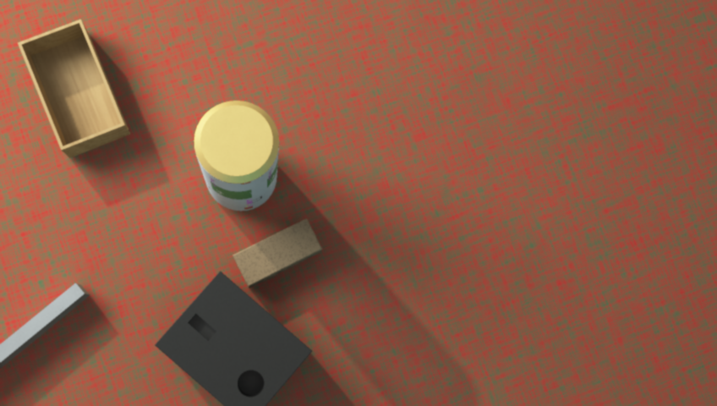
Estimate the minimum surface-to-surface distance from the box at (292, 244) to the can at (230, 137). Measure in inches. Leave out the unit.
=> 1.0
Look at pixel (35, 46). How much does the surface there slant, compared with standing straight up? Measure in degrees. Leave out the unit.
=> 0
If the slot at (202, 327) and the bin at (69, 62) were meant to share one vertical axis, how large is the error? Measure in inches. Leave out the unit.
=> 7.9
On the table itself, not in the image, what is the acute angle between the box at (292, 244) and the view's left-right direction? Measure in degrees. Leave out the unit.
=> 28
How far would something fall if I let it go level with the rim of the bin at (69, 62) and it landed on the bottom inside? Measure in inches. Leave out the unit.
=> 1.1
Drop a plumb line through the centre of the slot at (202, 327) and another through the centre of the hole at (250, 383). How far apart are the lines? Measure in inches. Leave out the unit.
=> 2.0
